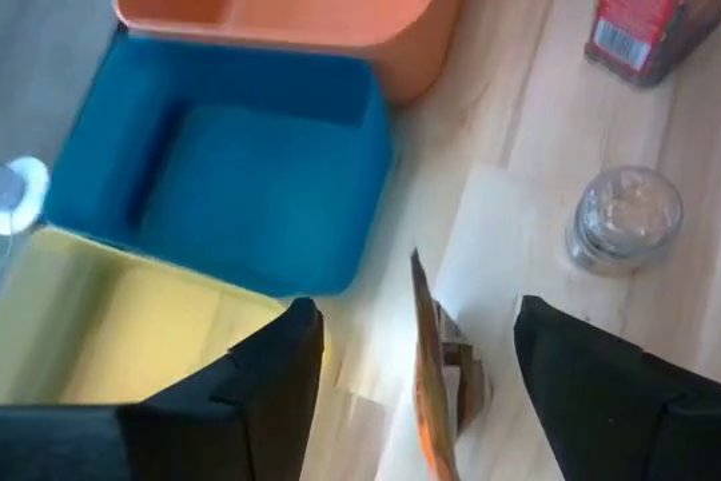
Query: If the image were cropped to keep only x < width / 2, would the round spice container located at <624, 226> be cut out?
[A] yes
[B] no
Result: [A]
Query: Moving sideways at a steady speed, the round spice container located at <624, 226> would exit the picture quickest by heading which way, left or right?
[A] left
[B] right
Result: [B]
